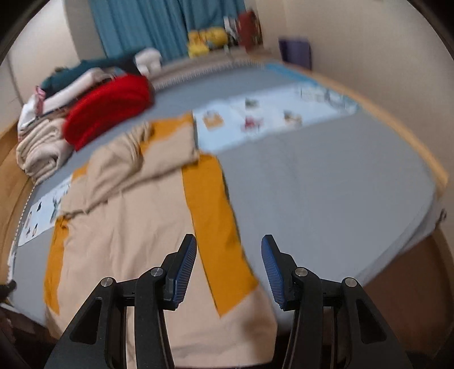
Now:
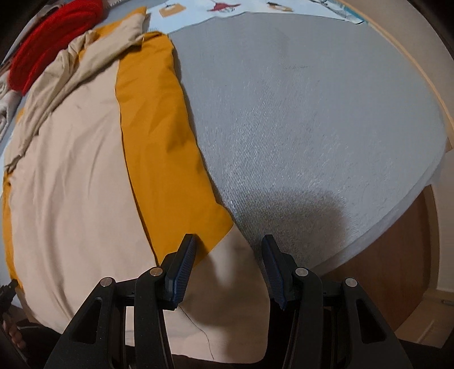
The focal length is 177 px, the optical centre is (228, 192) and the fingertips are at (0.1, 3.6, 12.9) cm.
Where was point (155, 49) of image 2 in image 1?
[210, 171]
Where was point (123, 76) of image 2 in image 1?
[189, 189]
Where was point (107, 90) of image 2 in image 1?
[176, 196]
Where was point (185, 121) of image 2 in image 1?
[235, 232]
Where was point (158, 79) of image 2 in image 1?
[217, 201]
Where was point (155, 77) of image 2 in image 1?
[215, 198]
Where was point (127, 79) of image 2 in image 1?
[193, 193]
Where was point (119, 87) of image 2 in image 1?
[189, 198]
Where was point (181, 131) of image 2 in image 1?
[233, 237]
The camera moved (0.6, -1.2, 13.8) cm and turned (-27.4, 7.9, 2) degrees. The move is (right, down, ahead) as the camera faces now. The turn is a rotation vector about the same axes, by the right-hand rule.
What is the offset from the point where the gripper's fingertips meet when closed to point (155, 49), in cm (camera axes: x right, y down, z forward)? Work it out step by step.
Match in image 1: (210, 171)
Lens distortion: too large to triangulate
Estimated depth ~ 15.9 cm
Right of the camera ~ -9.5 cm
Down from the camera ~ -18.8 cm
Offset = (right, down, depth) - fingertips = (-9.5, -18.8, 15.9) - (0.1, 3.6, 12.9) = (-9.6, -22.4, 3.0) cm
Is that point where the fingertips would close? no
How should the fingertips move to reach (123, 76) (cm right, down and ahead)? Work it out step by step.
Match in image 1: (189, 189)
Lens distortion: too large to triangulate
Estimated depth ~ 15.5 cm
Right of the camera ~ -13.1 cm
Down from the camera ~ -14.5 cm
Offset = (right, down, depth) - fingertips = (-13.1, -14.5, 15.5) - (0.1, 3.6, 12.9) = (-13.2, -18.1, 2.6) cm
Is that point where the fingertips would close? no
